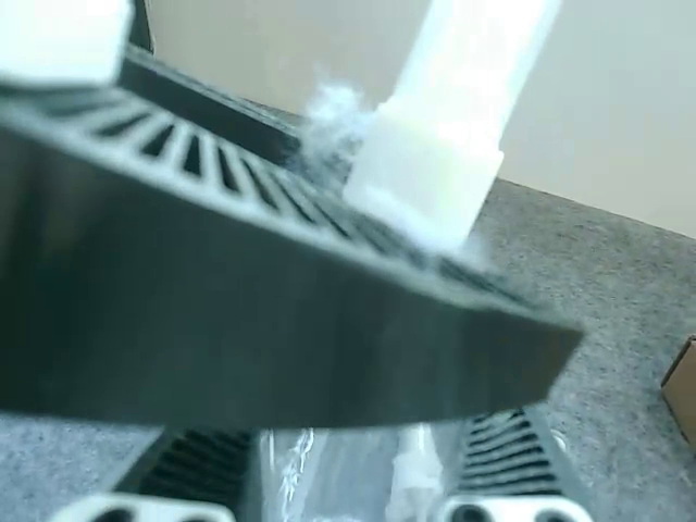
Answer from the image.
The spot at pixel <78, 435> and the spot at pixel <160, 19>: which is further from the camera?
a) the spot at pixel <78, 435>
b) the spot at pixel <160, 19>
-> b)
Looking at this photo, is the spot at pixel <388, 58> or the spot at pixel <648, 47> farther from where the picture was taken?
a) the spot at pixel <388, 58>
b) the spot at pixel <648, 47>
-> a)
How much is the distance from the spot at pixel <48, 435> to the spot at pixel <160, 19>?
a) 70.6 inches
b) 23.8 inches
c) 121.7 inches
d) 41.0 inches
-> b)
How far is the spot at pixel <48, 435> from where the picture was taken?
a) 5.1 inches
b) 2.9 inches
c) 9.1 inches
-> c)
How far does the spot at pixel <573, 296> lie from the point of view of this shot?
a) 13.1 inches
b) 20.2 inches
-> a)
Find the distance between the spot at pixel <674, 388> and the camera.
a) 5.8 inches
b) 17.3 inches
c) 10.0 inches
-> c)
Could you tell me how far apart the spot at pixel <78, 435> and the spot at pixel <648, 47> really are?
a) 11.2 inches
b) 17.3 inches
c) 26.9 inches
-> b)
